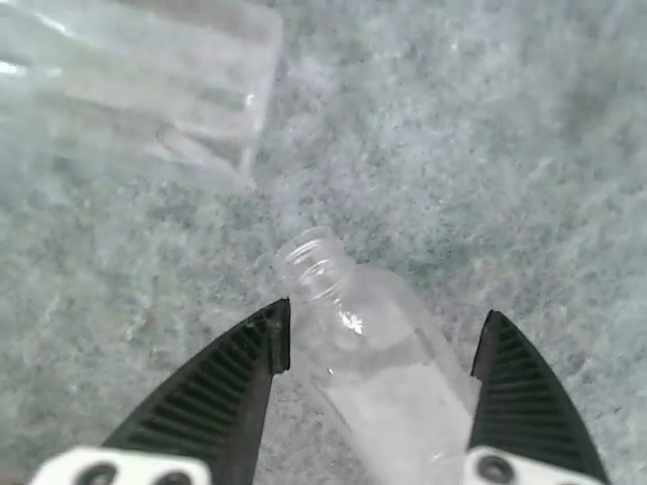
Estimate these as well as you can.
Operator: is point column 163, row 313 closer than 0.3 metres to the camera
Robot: Yes
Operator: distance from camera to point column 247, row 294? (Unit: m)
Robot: 0.147 metres
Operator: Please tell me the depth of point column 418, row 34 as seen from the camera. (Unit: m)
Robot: 0.128 metres
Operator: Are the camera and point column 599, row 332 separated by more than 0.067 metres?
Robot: Yes
